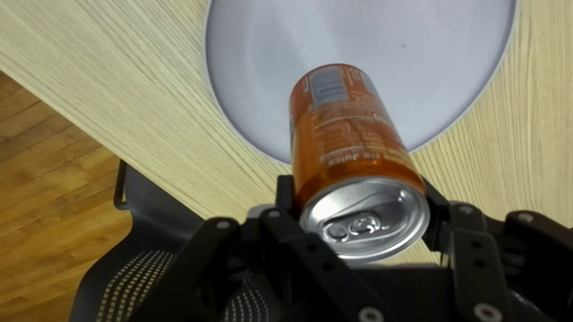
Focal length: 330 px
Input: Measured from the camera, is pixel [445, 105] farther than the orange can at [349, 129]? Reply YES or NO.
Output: YES
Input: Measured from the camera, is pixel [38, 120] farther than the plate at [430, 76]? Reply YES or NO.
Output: YES
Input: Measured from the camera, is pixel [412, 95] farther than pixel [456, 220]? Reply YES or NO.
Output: YES
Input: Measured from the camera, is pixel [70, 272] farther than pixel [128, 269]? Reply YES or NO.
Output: YES
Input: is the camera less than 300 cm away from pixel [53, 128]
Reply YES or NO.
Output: YES
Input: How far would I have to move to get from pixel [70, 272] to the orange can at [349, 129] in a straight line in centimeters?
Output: Approx. 206.2 cm
